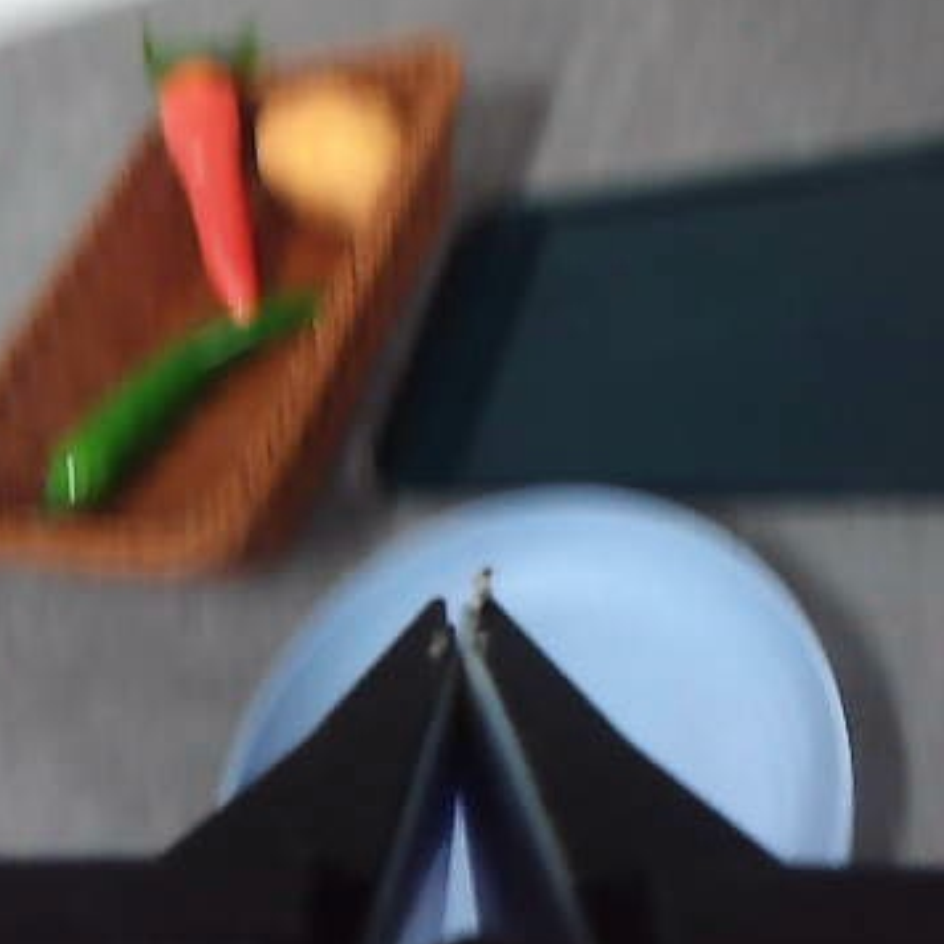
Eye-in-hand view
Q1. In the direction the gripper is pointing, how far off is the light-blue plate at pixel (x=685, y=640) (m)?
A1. Approximately 0.218 metres.

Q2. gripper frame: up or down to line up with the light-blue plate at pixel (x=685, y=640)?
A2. Go down.

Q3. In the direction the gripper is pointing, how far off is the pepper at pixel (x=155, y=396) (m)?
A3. Approximately 0.378 metres.

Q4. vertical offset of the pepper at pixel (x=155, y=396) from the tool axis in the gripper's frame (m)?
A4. It's 0.114 metres down.

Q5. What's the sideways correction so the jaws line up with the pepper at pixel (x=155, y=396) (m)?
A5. 0.132 metres left, approximately.

